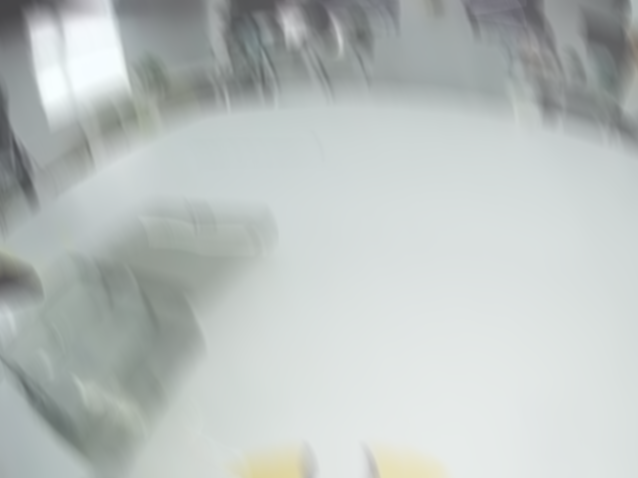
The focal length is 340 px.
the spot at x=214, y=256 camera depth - 29.1 cm
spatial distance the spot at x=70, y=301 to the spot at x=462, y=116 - 84.7 cm
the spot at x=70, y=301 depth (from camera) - 25.8 cm
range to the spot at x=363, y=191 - 40.9 cm
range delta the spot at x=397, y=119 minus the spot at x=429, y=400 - 54.7 cm
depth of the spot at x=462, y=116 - 76.1 cm
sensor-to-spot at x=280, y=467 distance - 8.3 cm
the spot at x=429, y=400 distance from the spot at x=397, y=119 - 66.5 cm
